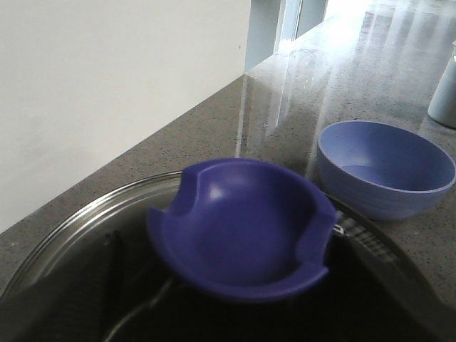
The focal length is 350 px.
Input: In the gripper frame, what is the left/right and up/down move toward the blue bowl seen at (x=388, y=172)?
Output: Move 21.1 cm to the right and 10.6 cm down.
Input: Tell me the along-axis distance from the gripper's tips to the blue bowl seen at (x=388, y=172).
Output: Around 31.8 cm to go.
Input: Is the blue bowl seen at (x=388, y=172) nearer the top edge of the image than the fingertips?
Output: Yes.
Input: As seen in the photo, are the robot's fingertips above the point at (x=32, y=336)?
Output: Yes.
